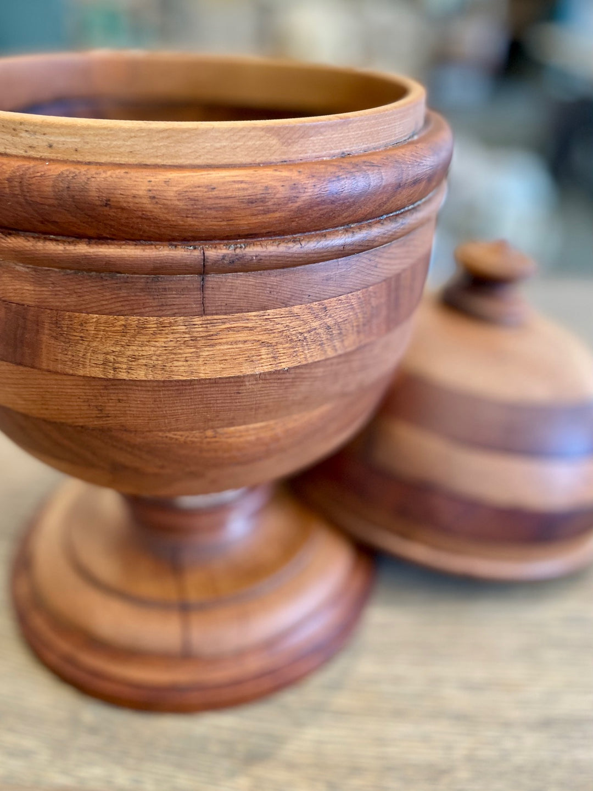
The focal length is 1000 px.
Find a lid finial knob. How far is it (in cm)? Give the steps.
Location: (490, 282)
Opposite edges: (468, 242), (513, 325)
Size in pixels = √((513 − 468)² + (325 − 242)²) = 94 px
True size ≈ 3.7 cm
Distance from the camera = focal length × true size ÷ size in pixels = 1000 × 3.7 ÷ 94 = 39.4 cm
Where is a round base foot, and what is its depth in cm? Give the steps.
Location: (183, 602)
Opposite edges: (16, 599), (361, 608)
Size in pixels = √((361 − 16)² + (608 − 599)²) = 345 px
True size ≈ 12.8 cm
Distance from the camera = focal length × true size ÷ size in pixels = 1000 × 12.8 ÷ 345 = 37.1 cm
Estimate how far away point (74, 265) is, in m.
0.26
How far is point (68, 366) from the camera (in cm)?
27.6
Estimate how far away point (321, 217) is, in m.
0.27
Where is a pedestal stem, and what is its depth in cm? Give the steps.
Location: (197, 521)
Opposite edges: (138, 529), (267, 501)
Size in pixels = √((267 − 138)² + (529 − 501)²) = 132 px
True size ≈ 5.0 cm
Distance from the camera = focal length × true size ÷ size in pixels = 1000 × 5.0 ÷ 132 = 37.9 cm
